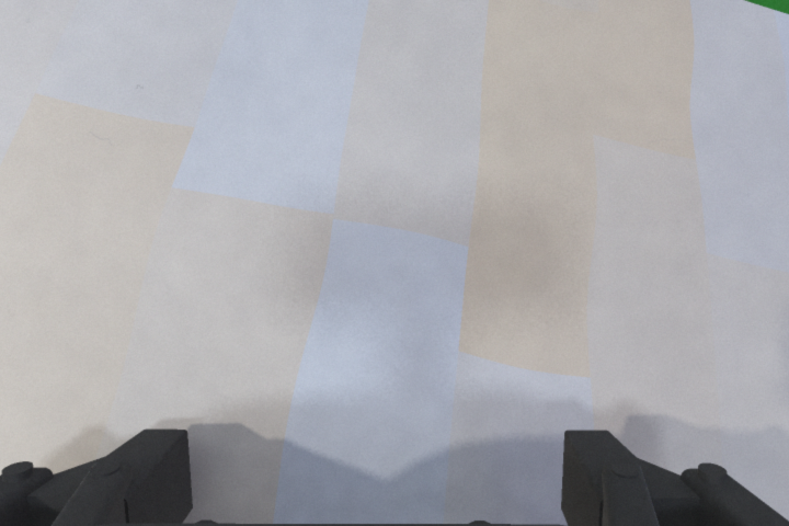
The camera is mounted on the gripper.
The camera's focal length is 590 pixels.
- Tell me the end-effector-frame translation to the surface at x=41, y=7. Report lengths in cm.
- It needs 9.5 centimetres to the left, 10.7 centimetres up and 5.4 centimetres forward.
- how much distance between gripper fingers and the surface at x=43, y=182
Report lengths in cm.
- It's 10.7 centimetres.
